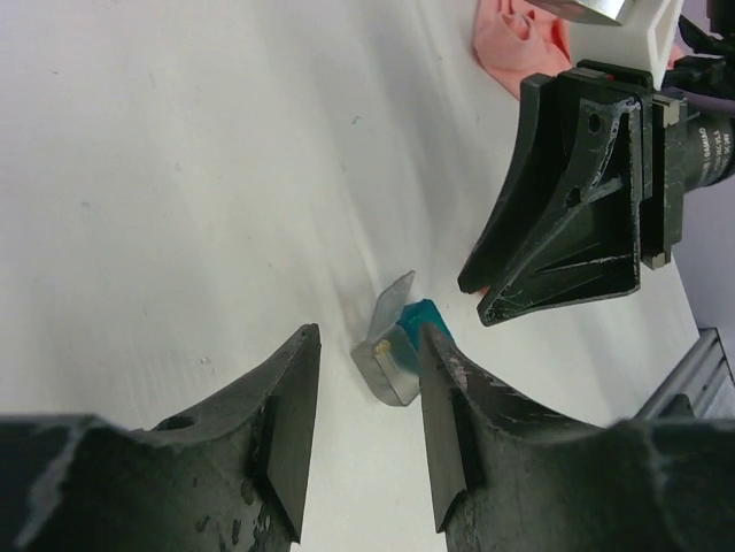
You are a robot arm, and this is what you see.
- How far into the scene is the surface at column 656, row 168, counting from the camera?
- ~7.6 inches
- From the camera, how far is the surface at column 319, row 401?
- ~9.0 inches
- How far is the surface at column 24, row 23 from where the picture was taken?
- ~7.2 inches
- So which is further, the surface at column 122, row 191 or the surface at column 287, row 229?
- The surface at column 287, row 229
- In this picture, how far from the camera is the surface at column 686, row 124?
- ~7.9 inches
